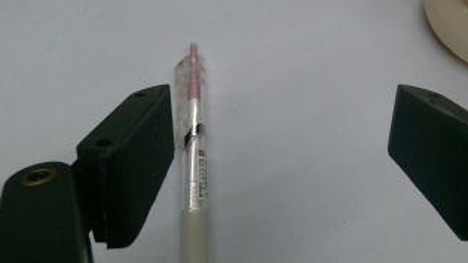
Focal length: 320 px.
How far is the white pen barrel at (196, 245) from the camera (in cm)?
14.1
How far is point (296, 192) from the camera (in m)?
0.159
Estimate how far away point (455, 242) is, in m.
0.154
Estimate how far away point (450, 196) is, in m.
0.082
